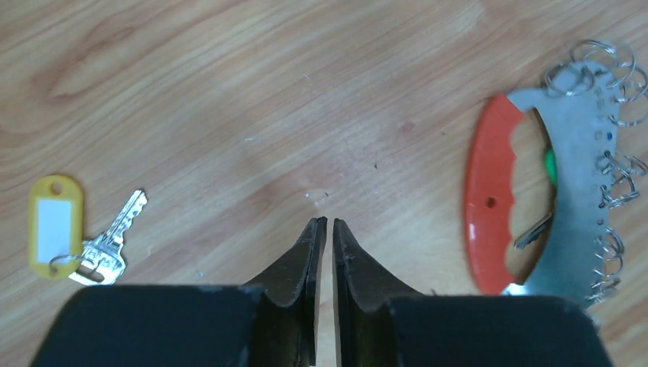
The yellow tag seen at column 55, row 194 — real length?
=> 0.050 m
